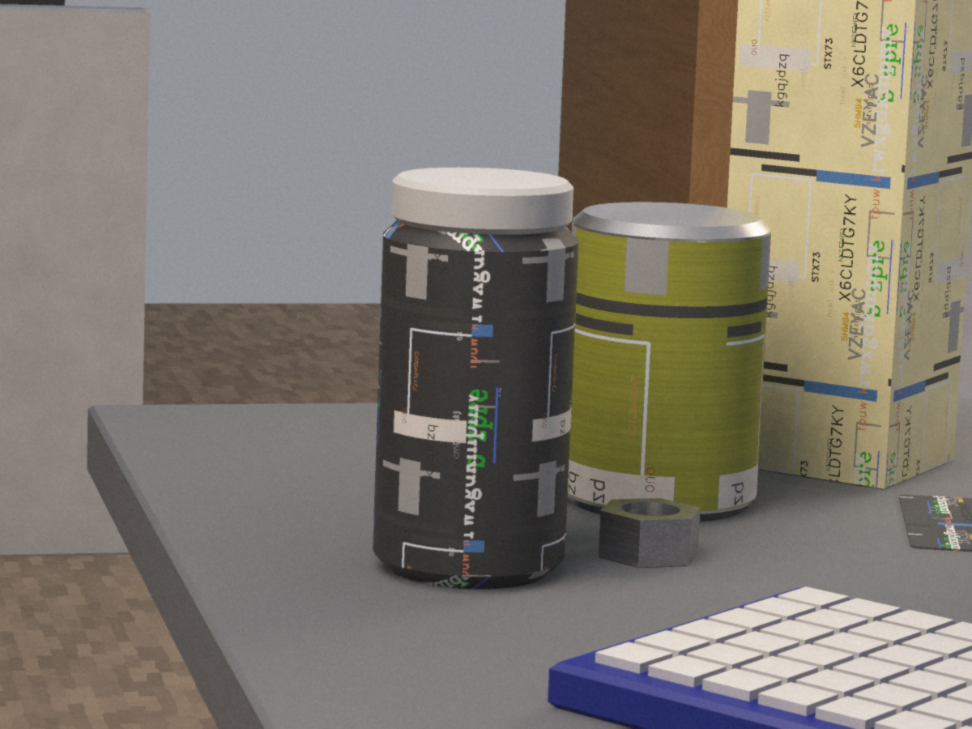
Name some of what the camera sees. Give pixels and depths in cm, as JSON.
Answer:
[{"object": "can", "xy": [668, 355], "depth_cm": 112.0}, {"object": "jar", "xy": [475, 377], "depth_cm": 101.0}]

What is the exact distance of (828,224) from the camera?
1.200 m

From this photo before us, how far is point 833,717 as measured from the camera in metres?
0.846

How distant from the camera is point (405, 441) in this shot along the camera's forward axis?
102.3 centimetres

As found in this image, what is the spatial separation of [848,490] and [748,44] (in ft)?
0.585

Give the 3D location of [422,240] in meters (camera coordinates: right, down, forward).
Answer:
(-0.021, -0.040, 1.010)

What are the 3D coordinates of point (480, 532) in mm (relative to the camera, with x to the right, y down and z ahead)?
(-2, 56, 1020)

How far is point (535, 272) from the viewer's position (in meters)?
1.009

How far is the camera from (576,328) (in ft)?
3.745

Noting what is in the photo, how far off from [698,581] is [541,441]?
0.078m

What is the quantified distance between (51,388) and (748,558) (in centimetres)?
261.9

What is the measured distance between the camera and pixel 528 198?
1.006m

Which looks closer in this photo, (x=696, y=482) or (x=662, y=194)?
(x=696, y=482)

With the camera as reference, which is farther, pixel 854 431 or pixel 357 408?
pixel 357 408

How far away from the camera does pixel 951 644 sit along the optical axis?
36.21 inches

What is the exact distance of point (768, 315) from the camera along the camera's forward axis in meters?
1.219

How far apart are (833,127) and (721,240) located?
103 millimetres

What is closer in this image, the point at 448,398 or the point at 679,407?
the point at 448,398
